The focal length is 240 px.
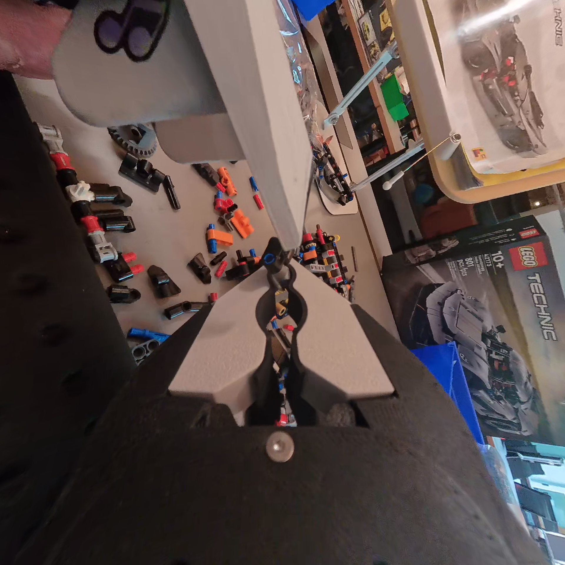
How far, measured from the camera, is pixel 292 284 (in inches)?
4.18

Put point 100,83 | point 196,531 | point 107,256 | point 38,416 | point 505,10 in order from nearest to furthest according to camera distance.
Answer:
point 196,531 < point 100,83 < point 38,416 < point 107,256 < point 505,10

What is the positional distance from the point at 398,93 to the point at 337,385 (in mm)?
2222

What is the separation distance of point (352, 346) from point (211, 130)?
0.104m

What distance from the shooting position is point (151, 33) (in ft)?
0.185

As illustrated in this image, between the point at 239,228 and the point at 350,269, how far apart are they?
0.246m

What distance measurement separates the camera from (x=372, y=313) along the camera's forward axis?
44.0cm

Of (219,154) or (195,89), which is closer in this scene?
(195,89)

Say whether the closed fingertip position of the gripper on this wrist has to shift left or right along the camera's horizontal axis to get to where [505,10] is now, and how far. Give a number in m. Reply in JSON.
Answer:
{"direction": "right", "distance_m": 0.275}

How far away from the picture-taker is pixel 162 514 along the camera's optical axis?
0.041 metres

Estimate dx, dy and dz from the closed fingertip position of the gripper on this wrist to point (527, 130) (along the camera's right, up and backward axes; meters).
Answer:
(0.308, 0.177, -0.146)

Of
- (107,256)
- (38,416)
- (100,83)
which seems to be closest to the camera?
(100,83)

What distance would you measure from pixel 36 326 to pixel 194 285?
8.7cm

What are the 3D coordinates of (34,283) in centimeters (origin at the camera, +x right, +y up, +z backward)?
(-10.0, -0.1, -9.6)

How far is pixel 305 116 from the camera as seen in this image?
0.322 metres

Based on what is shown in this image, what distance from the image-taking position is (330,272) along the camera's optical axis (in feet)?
0.942

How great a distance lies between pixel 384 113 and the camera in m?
1.486

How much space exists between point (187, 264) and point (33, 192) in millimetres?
83

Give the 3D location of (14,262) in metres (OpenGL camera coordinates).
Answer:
(-0.104, 0.008, -0.093)

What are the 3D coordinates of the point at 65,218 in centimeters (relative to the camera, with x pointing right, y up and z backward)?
(-10.0, 2.9, -10.9)

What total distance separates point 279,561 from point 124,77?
10.5cm

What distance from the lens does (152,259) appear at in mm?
154

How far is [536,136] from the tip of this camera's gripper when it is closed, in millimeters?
392

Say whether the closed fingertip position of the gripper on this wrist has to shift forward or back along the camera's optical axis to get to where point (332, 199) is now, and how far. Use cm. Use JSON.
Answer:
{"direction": "forward", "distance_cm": 23.8}

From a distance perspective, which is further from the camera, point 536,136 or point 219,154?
point 536,136

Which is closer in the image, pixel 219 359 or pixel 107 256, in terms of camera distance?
pixel 219 359

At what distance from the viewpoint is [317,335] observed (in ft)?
0.265
